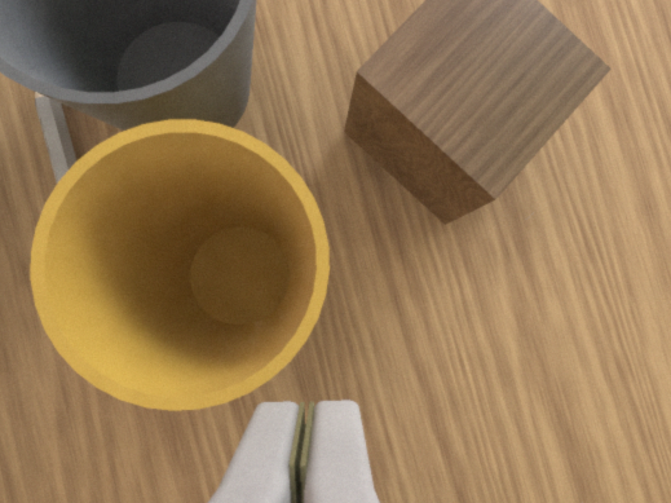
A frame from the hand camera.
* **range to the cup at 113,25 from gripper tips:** 0.178 metres
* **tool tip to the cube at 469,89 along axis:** 0.069 metres
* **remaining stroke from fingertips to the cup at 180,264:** 0.088 metres
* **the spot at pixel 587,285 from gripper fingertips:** 0.162 metres
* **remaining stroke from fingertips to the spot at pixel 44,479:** 0.075 metres
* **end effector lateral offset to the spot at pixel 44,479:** left by 0.111 metres
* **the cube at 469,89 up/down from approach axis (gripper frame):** up by 0.082 metres
